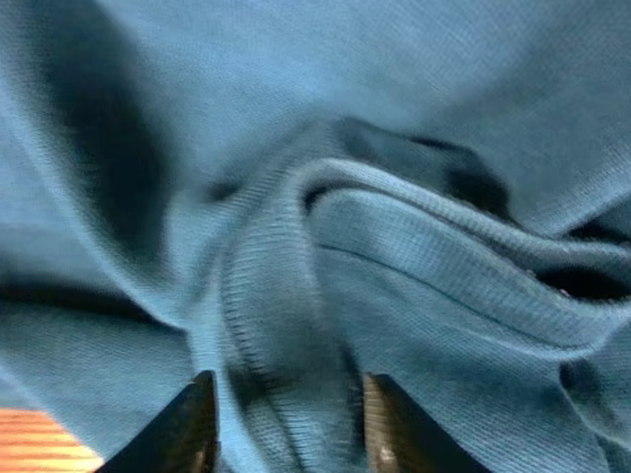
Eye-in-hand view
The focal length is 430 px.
- depth of point [187, 49]: 111 millimetres
- viewer distance to point [1, 202]: 140 millimetres
- nearer the camera, point [142, 325] or point [389, 172]: point [389, 172]
- point [218, 212] camera depth: 114 millimetres
- point [121, 250] distance to camera: 121 millimetres
- point [268, 230] depth from viewpoint: 108 millimetres
